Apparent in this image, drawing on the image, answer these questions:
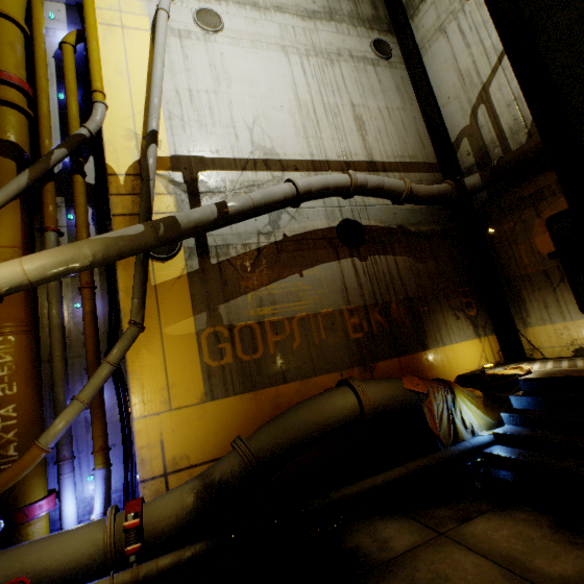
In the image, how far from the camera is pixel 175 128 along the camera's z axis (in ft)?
25.2

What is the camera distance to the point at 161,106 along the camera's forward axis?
725 centimetres

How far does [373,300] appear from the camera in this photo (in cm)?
846

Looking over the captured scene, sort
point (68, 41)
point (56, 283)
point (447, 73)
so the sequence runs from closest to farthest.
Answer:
point (56, 283), point (68, 41), point (447, 73)

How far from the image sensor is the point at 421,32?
10.8 metres

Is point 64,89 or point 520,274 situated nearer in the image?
point 64,89

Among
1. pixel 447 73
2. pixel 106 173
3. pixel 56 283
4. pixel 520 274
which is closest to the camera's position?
pixel 56 283

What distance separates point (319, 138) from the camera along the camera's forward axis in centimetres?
918

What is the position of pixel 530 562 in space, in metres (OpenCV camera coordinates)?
(2.42, 2.75, 3.54)

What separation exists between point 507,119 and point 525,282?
4214 millimetres

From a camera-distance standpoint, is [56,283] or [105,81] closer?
[56,283]

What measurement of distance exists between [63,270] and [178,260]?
7.31ft

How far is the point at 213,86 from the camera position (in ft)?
27.5

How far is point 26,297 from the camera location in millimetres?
5690

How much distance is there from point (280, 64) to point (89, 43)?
481 centimetres

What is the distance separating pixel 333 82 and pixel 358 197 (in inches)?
149

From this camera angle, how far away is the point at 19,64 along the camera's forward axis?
669 cm

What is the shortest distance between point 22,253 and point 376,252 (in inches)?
304

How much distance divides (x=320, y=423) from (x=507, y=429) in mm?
3380

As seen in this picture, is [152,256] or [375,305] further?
[375,305]

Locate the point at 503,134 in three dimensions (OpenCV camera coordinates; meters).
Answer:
(5.50, -4.13, 8.93)

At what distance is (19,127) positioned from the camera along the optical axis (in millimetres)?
6339

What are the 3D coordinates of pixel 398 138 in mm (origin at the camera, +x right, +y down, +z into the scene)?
(3246, -4697, 10287)
